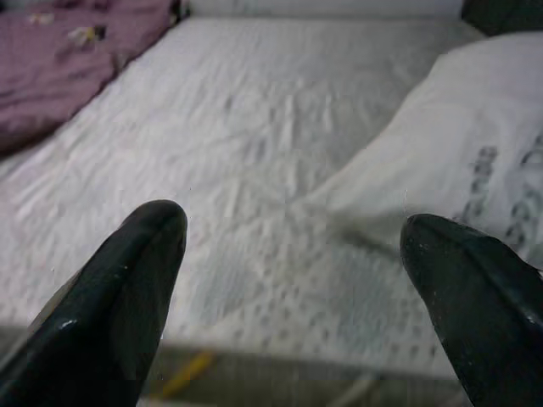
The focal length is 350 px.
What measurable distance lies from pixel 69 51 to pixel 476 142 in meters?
1.031

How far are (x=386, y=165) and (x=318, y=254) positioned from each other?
0.123 m

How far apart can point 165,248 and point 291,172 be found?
444 millimetres

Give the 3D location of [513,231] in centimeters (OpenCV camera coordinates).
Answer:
(20.5, 2.4, 29.5)

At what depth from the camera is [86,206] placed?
1.530 feet

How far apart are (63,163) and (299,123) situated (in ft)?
1.334

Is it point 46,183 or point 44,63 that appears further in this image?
point 44,63

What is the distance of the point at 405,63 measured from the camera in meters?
0.910

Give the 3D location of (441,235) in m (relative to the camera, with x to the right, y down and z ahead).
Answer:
(0.040, 0.008, 0.082)

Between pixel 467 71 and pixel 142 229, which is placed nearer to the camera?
pixel 142 229

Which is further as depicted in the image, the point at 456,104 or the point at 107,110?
the point at 107,110

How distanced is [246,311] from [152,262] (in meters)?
0.277

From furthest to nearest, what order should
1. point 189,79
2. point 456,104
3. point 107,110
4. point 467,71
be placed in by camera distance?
point 189,79
point 107,110
point 467,71
point 456,104

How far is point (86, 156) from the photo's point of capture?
56.5 cm

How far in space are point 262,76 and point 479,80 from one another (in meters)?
0.529

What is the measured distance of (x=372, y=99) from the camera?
0.732 meters

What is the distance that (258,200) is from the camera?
1.536 ft

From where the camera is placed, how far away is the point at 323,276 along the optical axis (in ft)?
1.206

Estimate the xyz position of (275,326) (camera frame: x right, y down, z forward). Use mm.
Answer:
(0, 116, 323)

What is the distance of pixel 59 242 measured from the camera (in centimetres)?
41.5

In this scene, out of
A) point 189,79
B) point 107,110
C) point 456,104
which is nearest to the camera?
point 456,104

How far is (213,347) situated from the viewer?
310mm

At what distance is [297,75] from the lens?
84.5 cm
